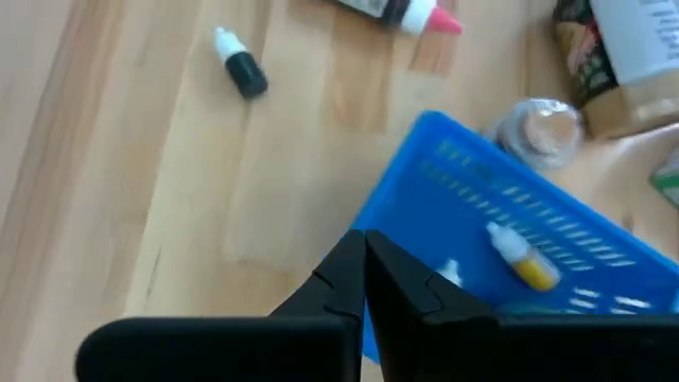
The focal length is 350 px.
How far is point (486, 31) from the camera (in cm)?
24.9
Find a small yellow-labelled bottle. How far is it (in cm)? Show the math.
Pixel: (534, 266)
Edge pixels: (487, 226), (554, 286)
Span in the image = √((554 - 487)² + (286 - 226)²) = 90 px
Actual span ≈ 5.1 cm
Distance = focal length × actual span / span in the image = 350 × 5.1 / 90 = 19.8 cm
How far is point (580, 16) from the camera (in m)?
0.22
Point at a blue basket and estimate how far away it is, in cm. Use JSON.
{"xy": [456, 185], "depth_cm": 20.7}
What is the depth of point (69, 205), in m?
0.20
